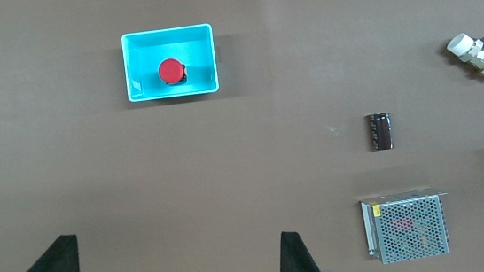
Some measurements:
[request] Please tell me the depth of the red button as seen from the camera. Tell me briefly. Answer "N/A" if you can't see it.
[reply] The red button is at a depth of 20.9 inches.
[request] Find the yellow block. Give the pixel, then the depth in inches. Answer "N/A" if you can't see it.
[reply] N/A
